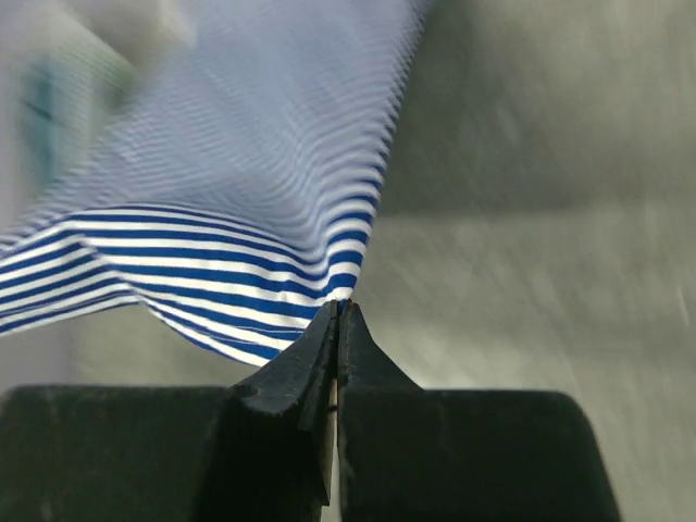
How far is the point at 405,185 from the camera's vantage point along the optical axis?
1.275 ft

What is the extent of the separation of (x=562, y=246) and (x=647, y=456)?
0.152 m

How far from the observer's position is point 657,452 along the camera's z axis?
281mm

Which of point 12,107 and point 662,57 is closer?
point 662,57

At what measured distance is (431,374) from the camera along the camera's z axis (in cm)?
37.0

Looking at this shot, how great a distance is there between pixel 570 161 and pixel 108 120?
618 millimetres

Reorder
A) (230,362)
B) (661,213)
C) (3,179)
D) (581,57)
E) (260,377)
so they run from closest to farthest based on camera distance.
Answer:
(260,377) → (661,213) → (581,57) → (230,362) → (3,179)

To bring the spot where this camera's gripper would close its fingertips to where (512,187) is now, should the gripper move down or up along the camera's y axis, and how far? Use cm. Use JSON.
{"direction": "up", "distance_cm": 7.5}

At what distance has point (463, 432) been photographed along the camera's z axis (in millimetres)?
31

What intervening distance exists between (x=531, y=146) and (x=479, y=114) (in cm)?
5.2

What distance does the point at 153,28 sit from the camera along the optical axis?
0.615 meters

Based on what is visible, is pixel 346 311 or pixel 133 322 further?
pixel 133 322

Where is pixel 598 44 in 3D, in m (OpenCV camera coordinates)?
(0.176, -0.157, 0.307)

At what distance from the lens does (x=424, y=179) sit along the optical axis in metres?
0.378

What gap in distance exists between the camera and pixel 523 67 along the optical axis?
335 mm

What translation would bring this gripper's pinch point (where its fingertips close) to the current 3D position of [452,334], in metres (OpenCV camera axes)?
(0.086, 0.045, 0.211)

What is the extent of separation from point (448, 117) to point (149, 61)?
485mm

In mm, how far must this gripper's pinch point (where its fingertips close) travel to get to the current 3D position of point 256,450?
105

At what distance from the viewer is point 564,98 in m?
0.318

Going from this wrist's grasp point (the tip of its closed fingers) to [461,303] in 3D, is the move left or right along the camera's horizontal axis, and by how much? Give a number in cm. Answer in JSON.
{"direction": "right", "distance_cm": 9.2}

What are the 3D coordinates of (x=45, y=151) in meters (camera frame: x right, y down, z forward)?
(-0.492, -0.170, 0.665)

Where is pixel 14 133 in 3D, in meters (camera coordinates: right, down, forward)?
(-0.573, -0.211, 0.705)

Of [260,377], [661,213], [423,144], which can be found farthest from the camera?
[423,144]

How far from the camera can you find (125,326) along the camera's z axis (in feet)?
2.087

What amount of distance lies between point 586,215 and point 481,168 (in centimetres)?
8.9

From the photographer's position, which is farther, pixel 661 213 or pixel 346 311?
pixel 661 213

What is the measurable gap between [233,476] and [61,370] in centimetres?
89.4
